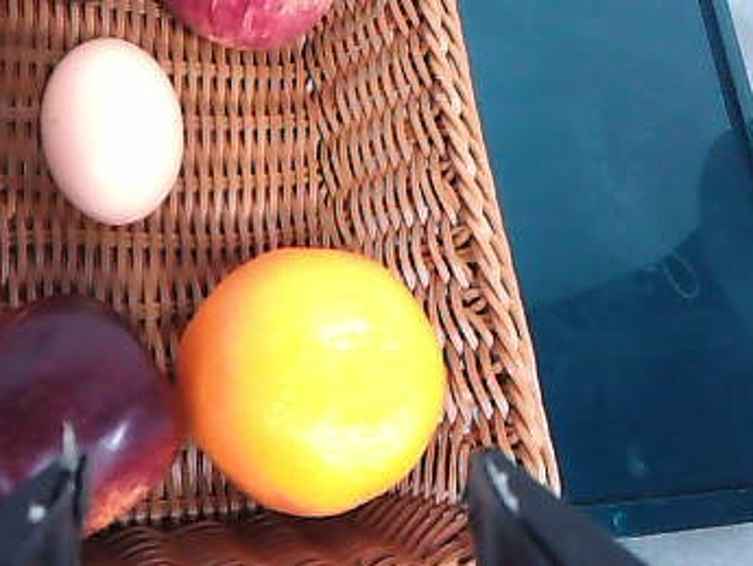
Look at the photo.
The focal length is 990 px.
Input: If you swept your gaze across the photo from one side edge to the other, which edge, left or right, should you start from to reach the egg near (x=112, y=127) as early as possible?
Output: left
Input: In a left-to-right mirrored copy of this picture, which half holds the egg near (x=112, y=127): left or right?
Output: right
